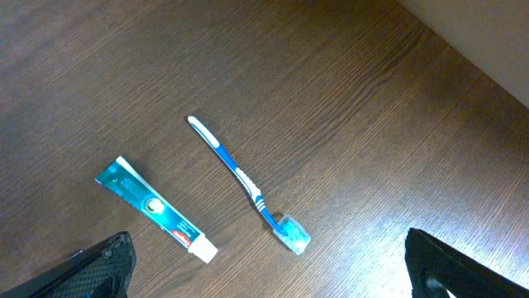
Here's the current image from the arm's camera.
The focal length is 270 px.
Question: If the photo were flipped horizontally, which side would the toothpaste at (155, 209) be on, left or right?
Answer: right

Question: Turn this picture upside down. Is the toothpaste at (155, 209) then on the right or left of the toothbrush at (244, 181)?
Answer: right

